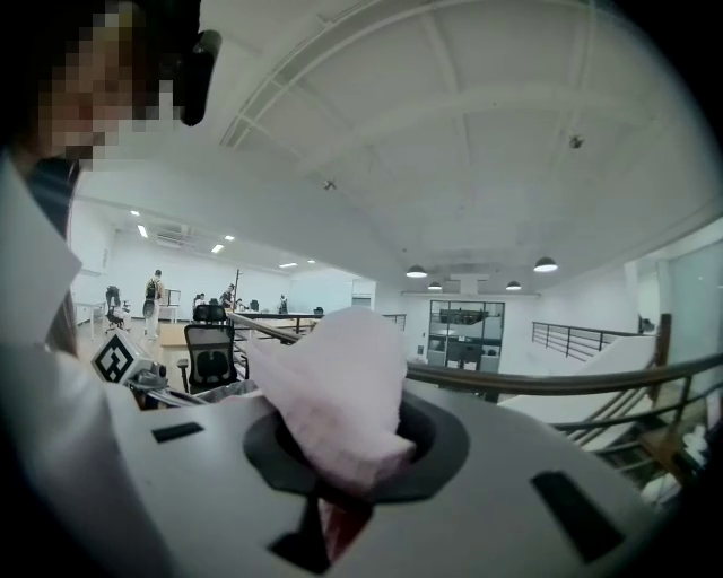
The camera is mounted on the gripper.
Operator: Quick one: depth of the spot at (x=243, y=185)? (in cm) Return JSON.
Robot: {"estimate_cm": 200.7}
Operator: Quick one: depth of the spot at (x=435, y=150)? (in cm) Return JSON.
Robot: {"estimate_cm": 211.7}
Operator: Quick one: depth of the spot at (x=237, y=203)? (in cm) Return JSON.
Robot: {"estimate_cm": 202.5}
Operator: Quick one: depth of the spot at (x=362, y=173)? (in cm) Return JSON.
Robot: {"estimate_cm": 276.2}
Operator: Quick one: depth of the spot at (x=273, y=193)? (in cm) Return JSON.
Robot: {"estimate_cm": 242.0}
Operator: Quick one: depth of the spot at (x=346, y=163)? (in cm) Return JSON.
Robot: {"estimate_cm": 254.6}
